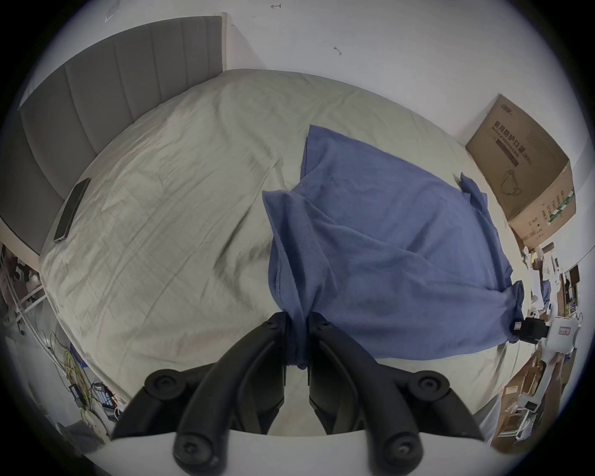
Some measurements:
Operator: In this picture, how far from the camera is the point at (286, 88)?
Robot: 44.1cm
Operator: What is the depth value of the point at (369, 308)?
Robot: 16.4cm
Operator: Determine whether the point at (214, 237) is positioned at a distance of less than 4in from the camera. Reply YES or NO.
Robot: NO
